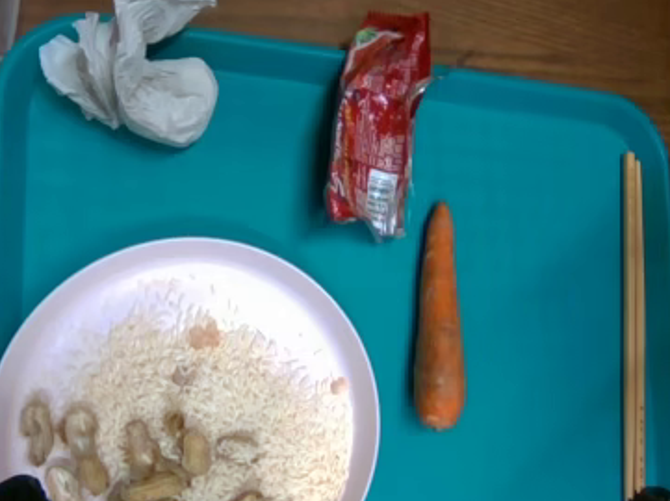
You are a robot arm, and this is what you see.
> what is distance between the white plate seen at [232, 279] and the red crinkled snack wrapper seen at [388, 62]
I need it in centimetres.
About 14.9 centimetres.
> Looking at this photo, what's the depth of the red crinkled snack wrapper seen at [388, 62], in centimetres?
About 33.6 centimetres.
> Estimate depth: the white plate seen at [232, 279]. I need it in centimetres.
About 31.0 centimetres.
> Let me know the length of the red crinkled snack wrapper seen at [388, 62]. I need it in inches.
About 4.5 inches.
